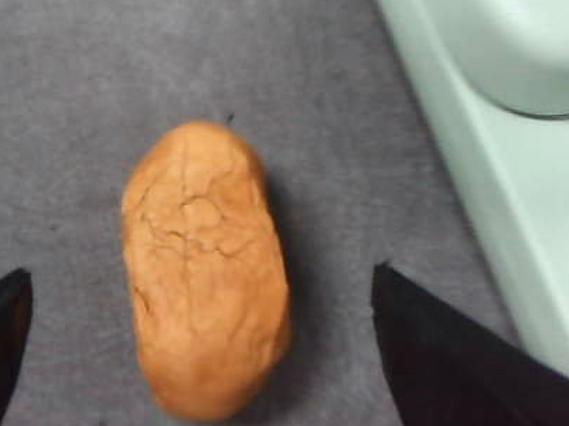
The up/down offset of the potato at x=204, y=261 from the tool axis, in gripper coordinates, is 0.031 m down.
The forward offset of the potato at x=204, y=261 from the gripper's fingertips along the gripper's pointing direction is 0.059 m.
